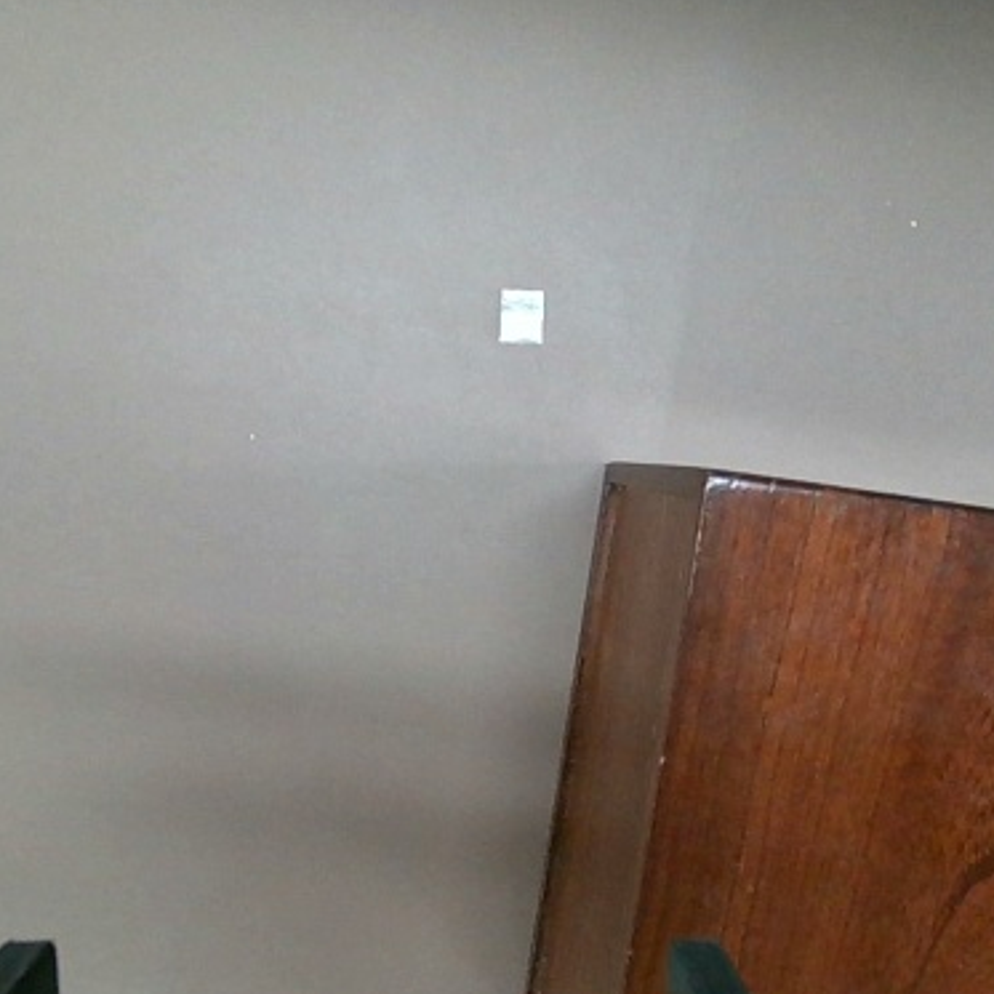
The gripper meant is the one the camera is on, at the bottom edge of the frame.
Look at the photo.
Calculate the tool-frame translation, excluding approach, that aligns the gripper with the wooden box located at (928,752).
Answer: Right by 8.1 inches and down by 1.1 inches.
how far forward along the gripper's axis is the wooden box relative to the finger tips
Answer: 9.3 inches.
